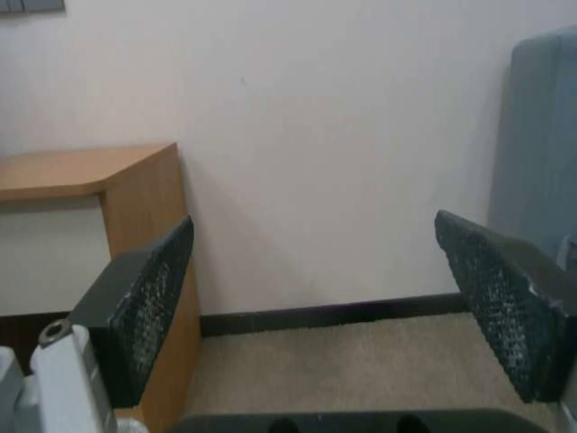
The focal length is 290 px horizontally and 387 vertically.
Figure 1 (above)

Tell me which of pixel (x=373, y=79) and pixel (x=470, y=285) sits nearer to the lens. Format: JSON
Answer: {"answer": "pixel (x=470, y=285)"}
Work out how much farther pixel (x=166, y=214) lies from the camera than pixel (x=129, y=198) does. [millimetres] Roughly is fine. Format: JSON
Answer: {"answer_mm": 152}
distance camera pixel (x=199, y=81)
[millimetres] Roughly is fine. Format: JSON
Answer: {"answer_mm": 716}
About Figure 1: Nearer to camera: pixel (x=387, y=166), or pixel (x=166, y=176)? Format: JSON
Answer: {"answer": "pixel (x=166, y=176)"}
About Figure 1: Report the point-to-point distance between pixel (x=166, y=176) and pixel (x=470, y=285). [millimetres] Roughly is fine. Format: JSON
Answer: {"answer_mm": 670}
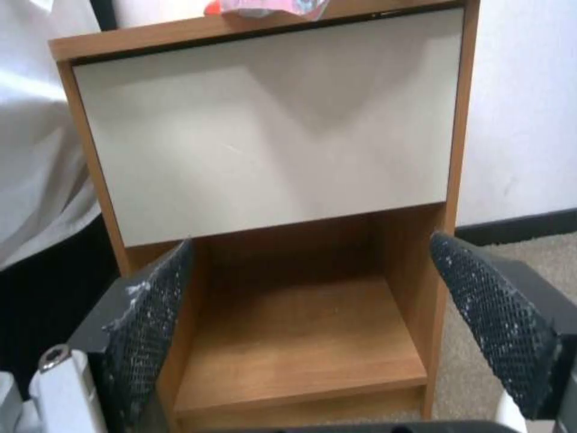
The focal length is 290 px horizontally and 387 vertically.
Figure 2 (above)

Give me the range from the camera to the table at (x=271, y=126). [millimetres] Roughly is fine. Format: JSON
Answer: {"answer_mm": 298}
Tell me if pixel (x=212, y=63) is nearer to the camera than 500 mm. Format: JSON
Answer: {"answer": true}
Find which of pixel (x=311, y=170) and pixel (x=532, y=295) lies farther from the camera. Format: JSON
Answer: {"answer": "pixel (x=311, y=170)"}
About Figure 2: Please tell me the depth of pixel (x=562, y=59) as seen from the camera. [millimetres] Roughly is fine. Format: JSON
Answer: {"answer_mm": 604}
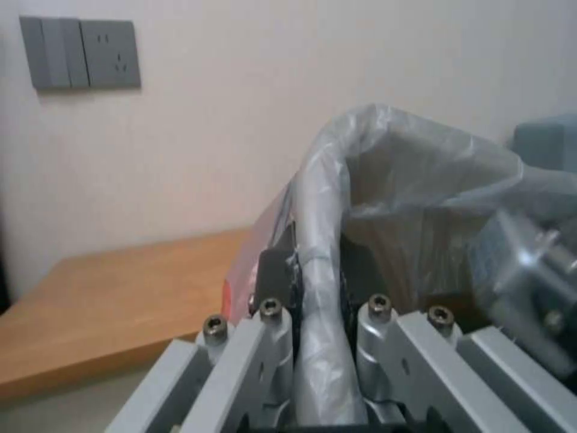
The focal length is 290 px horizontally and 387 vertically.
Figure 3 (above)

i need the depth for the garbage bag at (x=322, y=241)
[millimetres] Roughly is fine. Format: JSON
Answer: {"answer_mm": 119}
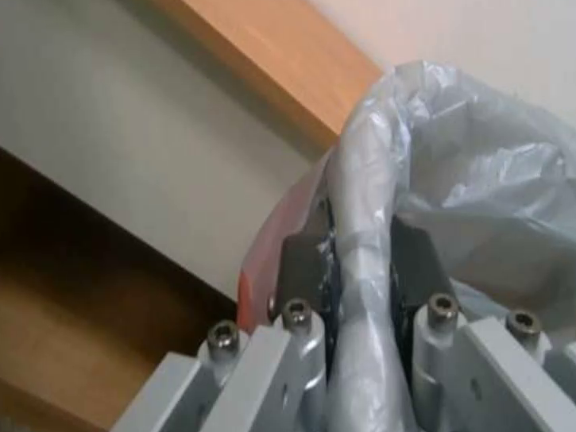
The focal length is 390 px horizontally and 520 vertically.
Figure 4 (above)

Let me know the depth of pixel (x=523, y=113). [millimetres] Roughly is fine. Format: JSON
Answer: {"answer_mm": 155}
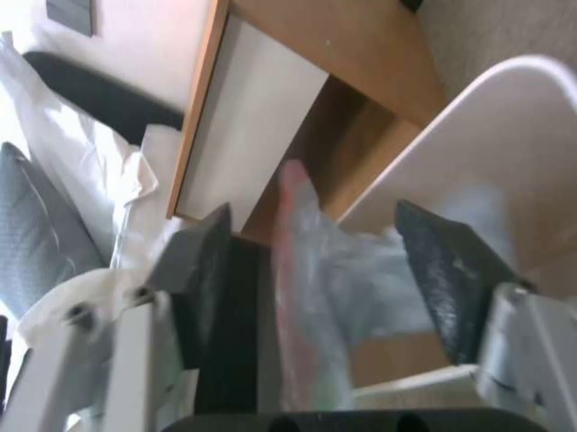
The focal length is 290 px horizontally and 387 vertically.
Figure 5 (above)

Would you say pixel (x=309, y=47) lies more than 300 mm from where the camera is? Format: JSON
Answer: {"answer": true}
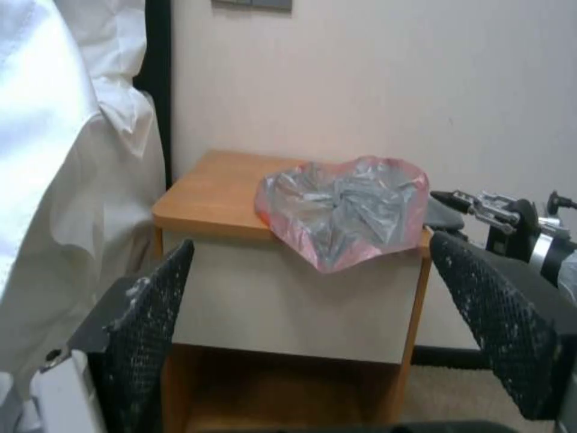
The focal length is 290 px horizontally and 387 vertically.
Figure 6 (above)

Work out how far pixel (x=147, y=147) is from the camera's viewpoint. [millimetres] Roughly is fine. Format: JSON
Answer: {"answer_mm": 527}
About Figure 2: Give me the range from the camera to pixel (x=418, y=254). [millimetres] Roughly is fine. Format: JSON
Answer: {"answer_mm": 427}
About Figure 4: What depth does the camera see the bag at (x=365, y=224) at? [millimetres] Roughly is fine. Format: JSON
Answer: {"answer_mm": 119}
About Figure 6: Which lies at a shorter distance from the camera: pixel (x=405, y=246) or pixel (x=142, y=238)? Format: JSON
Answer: {"answer": "pixel (x=405, y=246)"}
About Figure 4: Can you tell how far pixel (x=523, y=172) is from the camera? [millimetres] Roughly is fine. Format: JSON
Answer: {"answer_mm": 166}
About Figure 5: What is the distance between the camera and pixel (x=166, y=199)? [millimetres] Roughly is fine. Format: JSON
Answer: {"answer_mm": 723}
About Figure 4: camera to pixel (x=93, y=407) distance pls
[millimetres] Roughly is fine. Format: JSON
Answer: {"answer_mm": 468}
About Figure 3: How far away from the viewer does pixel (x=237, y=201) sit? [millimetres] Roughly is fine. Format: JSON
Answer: {"answer_mm": 667}
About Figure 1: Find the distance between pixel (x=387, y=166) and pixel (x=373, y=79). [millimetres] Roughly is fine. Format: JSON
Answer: {"answer_mm": 176}
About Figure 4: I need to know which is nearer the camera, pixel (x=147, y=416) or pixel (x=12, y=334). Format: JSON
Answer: {"answer": "pixel (x=147, y=416)"}
